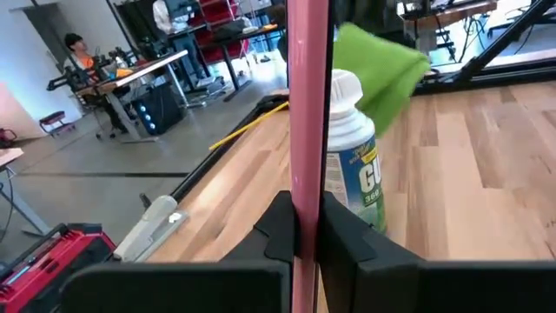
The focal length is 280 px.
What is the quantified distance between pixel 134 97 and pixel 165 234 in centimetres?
355.0

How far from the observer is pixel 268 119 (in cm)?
79.1

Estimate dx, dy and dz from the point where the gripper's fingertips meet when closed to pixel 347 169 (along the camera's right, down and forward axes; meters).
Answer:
(0.056, -0.009, 0.169)

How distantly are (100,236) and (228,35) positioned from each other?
3140 mm

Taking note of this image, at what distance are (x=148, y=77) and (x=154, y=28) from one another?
0.67 meters

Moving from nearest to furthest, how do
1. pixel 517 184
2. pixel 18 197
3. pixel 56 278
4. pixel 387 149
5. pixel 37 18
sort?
1. pixel 517 184
2. pixel 387 149
3. pixel 56 278
4. pixel 18 197
5. pixel 37 18

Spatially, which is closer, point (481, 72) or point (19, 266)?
point (481, 72)

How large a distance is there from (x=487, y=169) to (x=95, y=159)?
4.19m

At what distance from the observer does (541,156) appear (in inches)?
15.09

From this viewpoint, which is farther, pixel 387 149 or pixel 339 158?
pixel 387 149

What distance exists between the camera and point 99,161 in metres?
3.52

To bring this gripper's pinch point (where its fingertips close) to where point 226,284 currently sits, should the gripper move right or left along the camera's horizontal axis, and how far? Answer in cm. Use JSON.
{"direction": "left", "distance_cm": 1.7}

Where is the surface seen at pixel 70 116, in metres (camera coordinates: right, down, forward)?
(-3.623, -0.734, 4.811)

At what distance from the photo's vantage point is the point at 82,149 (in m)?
4.16

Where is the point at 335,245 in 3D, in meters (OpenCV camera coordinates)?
(0.015, 0.023, 0.075)

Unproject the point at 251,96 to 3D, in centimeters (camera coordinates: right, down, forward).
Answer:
(-40.3, -87.5, 394.7)

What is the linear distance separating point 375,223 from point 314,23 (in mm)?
302

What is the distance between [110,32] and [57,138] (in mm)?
2122

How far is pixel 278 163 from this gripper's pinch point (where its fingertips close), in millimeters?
462

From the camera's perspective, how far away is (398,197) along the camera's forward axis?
0.40 metres

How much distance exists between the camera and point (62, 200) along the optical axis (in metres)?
2.82

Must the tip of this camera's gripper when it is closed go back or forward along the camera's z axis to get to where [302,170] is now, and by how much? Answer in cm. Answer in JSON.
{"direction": "back", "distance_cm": 3.2}

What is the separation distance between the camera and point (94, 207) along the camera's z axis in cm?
252.5

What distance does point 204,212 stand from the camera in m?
0.50

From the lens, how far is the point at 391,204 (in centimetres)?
38.8

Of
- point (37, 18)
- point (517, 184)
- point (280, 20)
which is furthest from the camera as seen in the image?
point (37, 18)

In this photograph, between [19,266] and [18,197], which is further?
[18,197]
